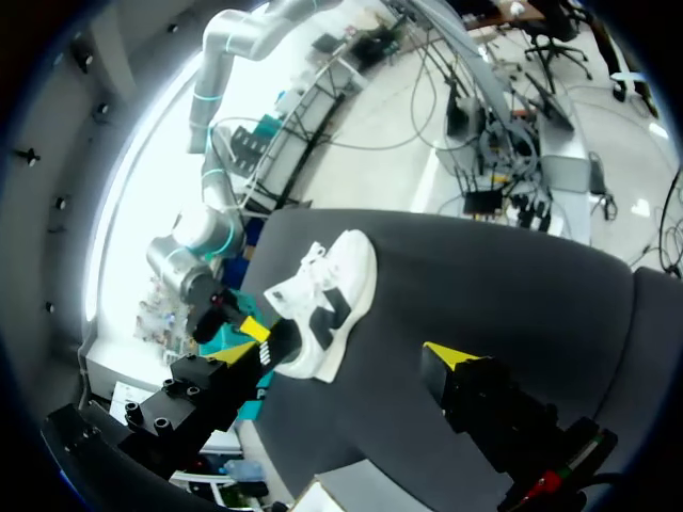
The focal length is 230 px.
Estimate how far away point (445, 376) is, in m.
0.068
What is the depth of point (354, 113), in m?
2.716
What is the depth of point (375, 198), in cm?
177.7
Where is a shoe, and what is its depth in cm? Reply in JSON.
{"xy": [328, 296], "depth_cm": 36.4}
